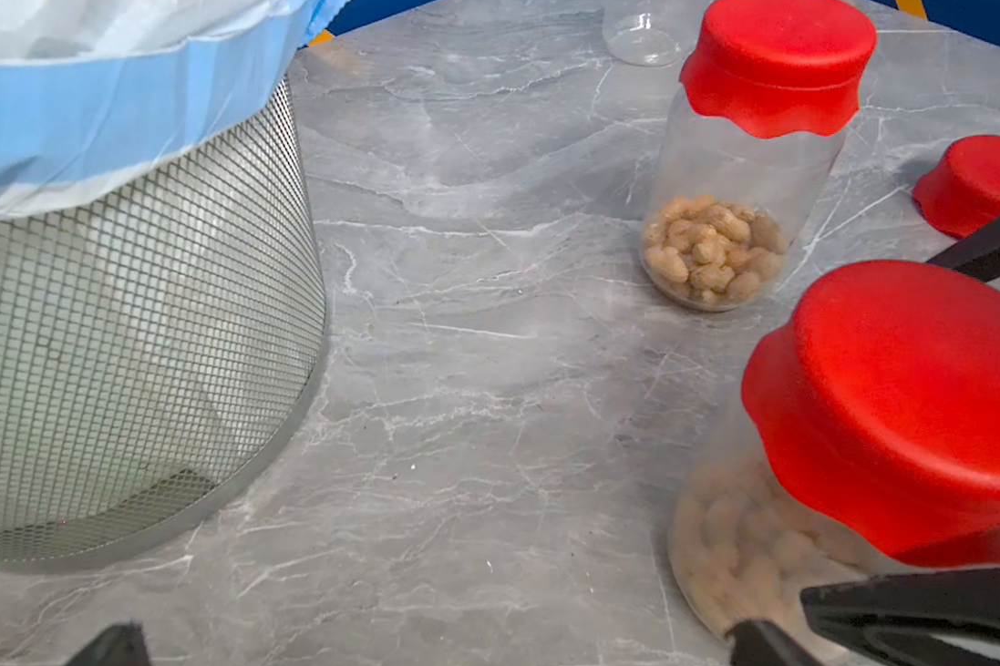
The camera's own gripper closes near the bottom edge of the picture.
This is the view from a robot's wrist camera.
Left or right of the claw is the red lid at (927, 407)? Right
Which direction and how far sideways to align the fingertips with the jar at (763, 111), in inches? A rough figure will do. 5 inches to the right
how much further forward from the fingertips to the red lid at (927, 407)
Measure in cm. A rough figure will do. Roughly 5 centimeters
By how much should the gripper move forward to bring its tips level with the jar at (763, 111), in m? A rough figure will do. Roughly 0.19 meters
